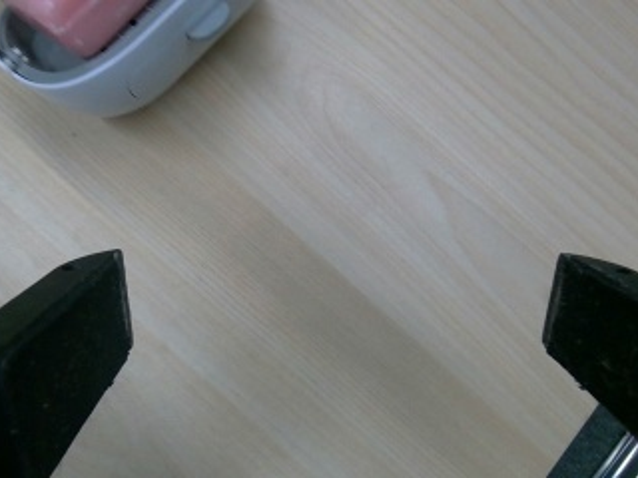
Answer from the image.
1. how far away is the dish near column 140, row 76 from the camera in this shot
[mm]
166 millimeters
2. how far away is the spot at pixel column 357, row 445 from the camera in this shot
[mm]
213 millimeters
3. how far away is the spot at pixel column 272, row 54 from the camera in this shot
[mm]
223 millimeters
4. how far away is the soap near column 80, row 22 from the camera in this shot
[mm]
157 millimeters
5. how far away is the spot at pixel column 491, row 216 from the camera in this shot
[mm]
231 millimeters
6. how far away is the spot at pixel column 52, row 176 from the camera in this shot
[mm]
205 millimeters
